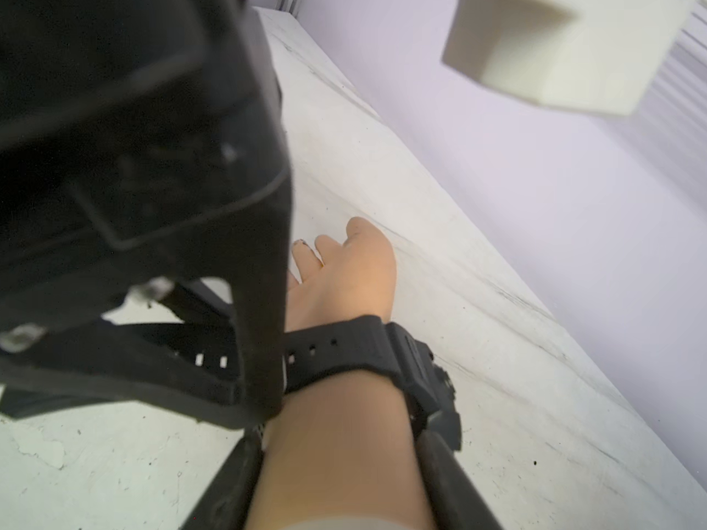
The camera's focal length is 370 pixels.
Let me know the depth of the spot at <548, 491>. Answer: 36.1 centimeters
distance the spot at <488, 162> and the spot at <176, 391> Answer: 56.2 centimeters
Quick check: how far is the spot at <548, 491> from the spot at <592, 449>? Answer: 10.2 centimeters
What is the distance between the camera and the spot at <96, 336>? Answer: 7.2 centimeters
